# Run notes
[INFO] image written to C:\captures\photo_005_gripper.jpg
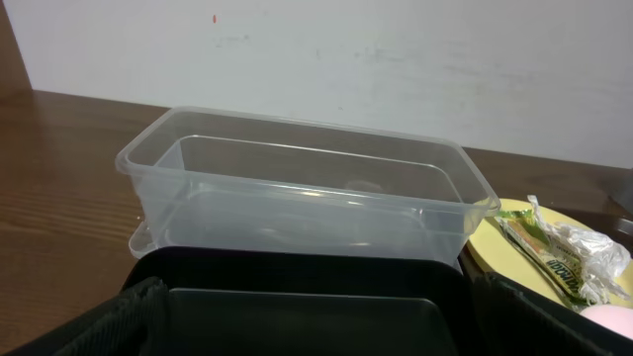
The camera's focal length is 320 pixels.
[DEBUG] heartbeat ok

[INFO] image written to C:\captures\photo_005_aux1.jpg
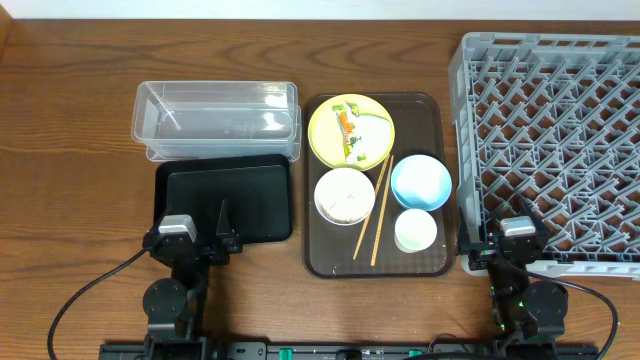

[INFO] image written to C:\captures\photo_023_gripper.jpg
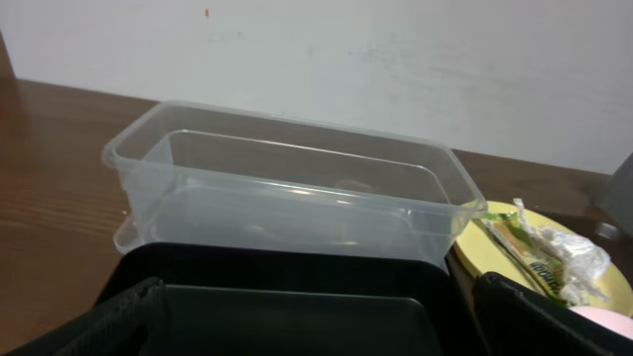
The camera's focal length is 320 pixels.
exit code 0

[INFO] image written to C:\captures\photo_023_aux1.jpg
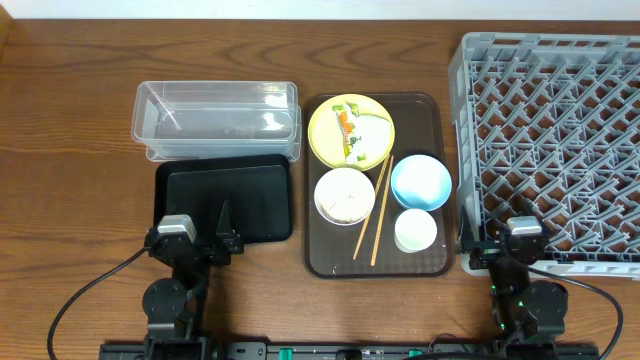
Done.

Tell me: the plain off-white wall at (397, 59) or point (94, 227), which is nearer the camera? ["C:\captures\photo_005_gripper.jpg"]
point (94, 227)
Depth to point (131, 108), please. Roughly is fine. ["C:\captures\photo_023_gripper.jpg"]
56 centimeters
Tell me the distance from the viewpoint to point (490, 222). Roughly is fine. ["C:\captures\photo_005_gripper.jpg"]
40 centimeters
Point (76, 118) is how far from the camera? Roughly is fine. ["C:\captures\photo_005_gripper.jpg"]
53 centimeters
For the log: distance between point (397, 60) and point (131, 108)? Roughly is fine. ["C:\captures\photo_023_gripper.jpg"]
47 centimeters
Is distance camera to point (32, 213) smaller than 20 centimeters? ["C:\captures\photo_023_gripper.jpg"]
no
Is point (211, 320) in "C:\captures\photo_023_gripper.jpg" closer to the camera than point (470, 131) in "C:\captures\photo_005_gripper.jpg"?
yes
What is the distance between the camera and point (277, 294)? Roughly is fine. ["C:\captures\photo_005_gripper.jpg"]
28 centimeters
